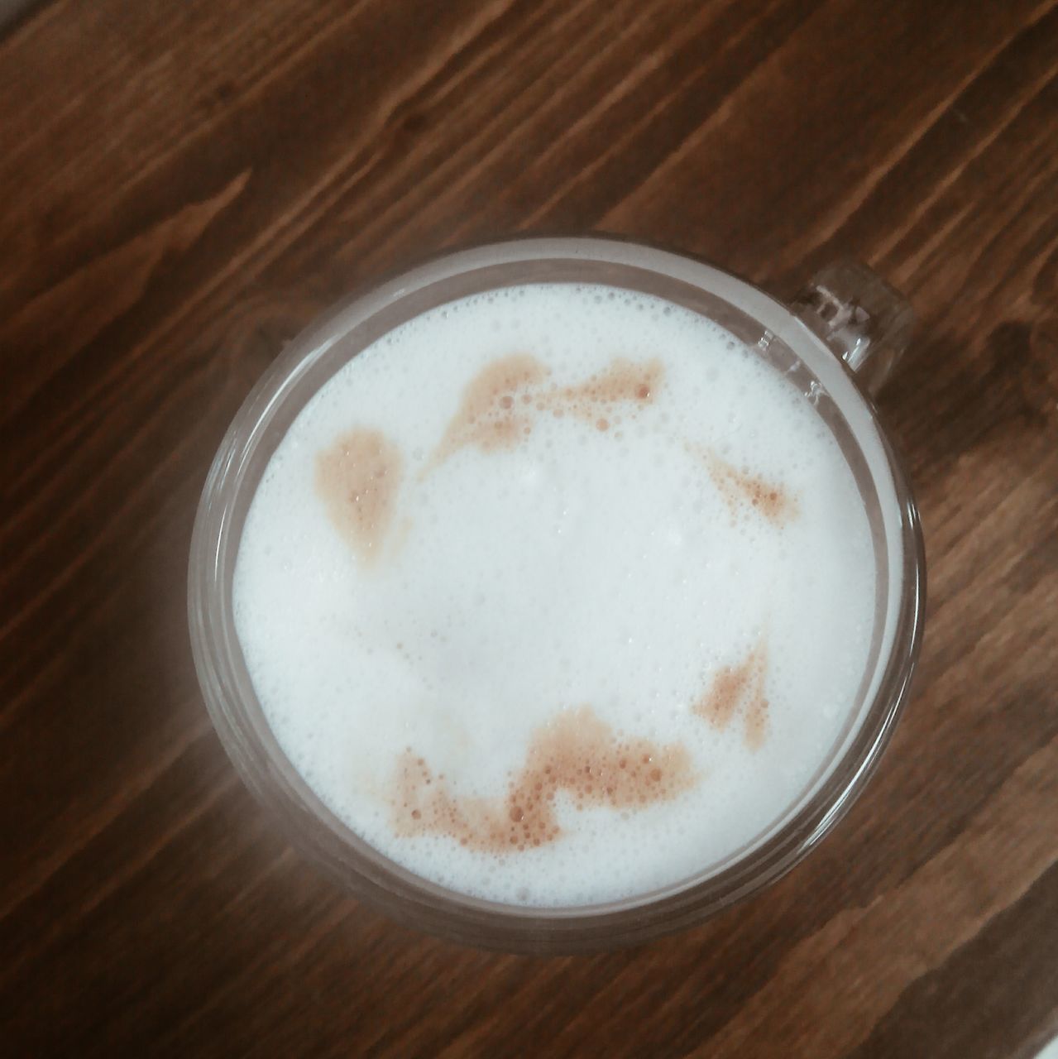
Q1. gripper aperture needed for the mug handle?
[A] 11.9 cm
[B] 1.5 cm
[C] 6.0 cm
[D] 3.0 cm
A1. [B] 1.5 cm

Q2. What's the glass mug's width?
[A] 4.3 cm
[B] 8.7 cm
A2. [B] 8.7 cm

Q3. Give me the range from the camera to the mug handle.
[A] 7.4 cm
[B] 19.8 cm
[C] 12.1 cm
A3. [B] 19.8 cm

